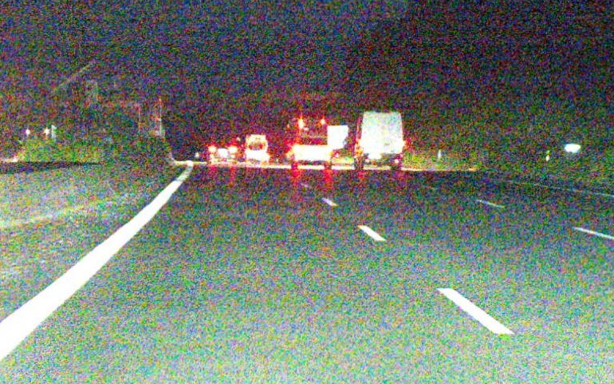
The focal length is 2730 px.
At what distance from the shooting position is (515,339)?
19662 millimetres

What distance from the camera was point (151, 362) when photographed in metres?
17.5

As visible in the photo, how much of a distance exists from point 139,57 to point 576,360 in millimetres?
61722

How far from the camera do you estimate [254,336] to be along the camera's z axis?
19.9m

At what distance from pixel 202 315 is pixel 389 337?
2598mm

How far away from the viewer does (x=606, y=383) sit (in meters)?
16.6

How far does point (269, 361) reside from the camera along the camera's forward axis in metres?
17.6

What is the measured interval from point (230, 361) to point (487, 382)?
1.95 metres

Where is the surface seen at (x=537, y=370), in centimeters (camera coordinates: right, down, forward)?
(146, 112, 1738)

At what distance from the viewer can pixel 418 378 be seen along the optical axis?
16729 millimetres

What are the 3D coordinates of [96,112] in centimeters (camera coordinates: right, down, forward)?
(-571, -214, 7400)

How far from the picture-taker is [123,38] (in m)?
79.0

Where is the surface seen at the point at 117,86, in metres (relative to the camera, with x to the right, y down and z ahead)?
(-5.43, -3.00, 78.17)

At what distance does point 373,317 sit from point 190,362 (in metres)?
4.74

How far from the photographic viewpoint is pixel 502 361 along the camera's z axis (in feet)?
58.7

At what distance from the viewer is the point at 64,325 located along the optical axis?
67.9 ft
